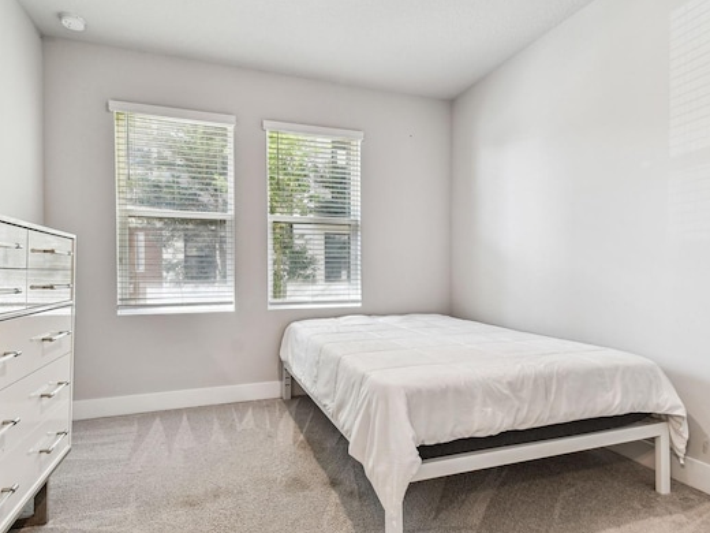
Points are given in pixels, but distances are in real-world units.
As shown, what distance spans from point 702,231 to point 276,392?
2.82m

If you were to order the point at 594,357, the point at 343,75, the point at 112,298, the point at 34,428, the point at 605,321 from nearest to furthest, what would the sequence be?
the point at 34,428, the point at 594,357, the point at 605,321, the point at 112,298, the point at 343,75

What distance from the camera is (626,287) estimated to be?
228cm

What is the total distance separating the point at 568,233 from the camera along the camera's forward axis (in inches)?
103

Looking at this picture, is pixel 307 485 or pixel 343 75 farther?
pixel 343 75

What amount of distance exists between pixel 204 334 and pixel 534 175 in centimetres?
265

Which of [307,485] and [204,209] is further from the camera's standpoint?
[204,209]

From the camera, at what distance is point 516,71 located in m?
3.06

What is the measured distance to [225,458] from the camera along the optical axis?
2181mm

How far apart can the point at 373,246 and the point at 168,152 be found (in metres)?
1.78

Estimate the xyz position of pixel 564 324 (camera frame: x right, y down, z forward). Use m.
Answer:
(1.33, 0.37, 2.63)

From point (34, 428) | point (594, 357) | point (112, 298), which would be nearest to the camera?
point (34, 428)

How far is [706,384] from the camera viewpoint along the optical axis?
1932 millimetres

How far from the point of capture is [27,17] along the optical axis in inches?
96.9

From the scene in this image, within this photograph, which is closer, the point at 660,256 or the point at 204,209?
the point at 660,256

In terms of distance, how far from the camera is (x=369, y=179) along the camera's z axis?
3.56 m

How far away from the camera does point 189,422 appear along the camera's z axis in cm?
267

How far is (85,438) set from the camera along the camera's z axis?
2.41m

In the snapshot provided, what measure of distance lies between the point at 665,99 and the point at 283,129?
7.94 ft

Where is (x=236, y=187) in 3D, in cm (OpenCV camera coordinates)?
(-92, -60, 312)

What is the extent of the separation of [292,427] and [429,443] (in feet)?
4.56

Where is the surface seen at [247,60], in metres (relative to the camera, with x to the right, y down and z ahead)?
(-0.81, -1.54, 3.05)

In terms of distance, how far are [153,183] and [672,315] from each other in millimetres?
3269
